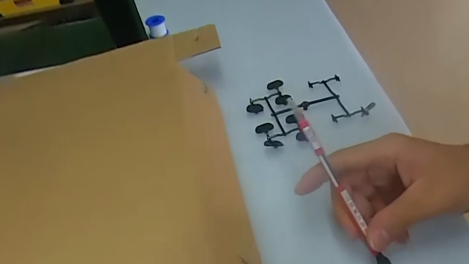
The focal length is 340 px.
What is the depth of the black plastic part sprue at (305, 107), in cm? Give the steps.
Edge pixels: (265, 146), (372, 102)
Actual size ≈ 12.8 cm
Size in pixels = √((372 - 265)² + (146 - 102)²) = 116 px
Distance = focal length · actual size / size in pixels = 340 · 12.8 / 116 = 37.5 cm
